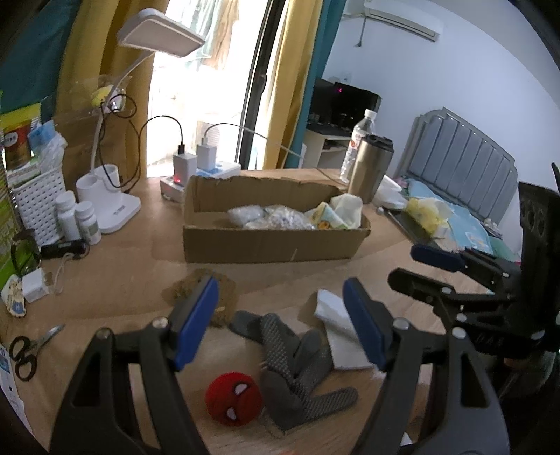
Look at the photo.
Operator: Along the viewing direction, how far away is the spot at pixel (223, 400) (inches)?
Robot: 4.8 in
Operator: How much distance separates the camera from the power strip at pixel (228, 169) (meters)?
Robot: 0.460 m
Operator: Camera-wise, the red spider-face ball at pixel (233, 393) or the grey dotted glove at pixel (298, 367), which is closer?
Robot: The red spider-face ball
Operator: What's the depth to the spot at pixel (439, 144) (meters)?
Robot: 1.594 m
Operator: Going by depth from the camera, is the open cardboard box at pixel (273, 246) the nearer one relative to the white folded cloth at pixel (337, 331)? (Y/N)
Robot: N
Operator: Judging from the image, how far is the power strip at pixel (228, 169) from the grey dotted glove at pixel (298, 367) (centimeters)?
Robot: 41.1 cm
